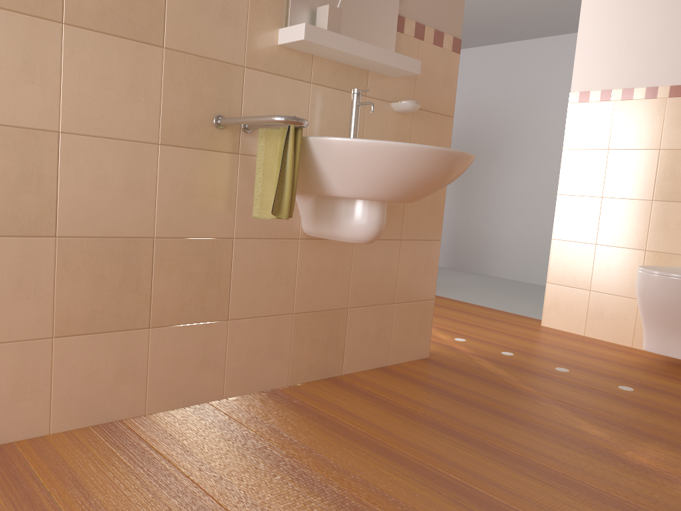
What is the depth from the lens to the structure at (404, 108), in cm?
228.7
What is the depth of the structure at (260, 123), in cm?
170.9
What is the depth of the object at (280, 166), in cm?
175.9
